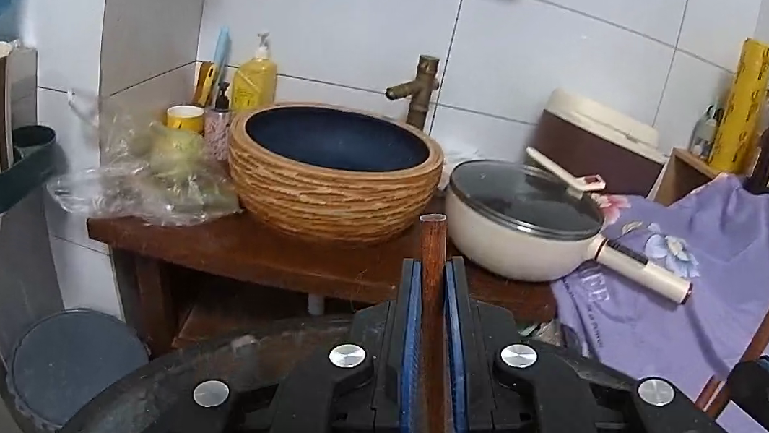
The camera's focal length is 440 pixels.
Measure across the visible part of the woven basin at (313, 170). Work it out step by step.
True span ≈ 33.2 cm
Opposite edges: (229, 158), (433, 190)
Apparent span = sqrt((433 - 229)^2 + (190 - 158)^2) = 206 px
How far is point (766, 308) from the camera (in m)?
0.64
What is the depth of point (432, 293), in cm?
11.3
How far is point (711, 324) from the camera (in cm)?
60.0
